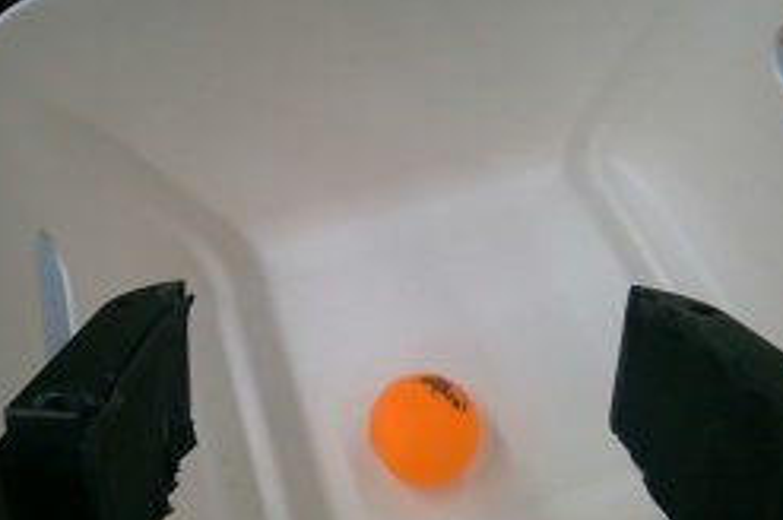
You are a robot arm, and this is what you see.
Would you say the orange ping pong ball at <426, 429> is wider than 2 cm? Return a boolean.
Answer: true
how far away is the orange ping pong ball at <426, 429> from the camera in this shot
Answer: 25.6 cm
